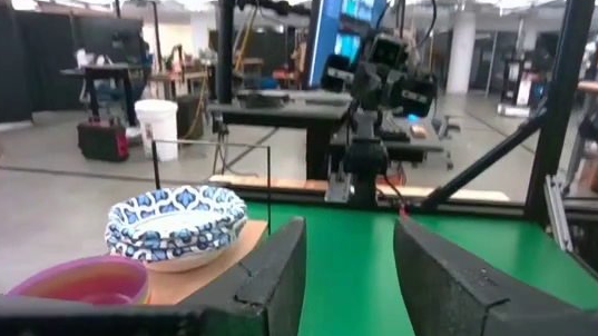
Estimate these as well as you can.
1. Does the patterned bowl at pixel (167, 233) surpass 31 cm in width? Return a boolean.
false
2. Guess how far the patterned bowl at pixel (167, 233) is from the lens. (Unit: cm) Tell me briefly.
From the viewpoint of this photo, the patterned bowl at pixel (167, 233) is 42.0 cm away.
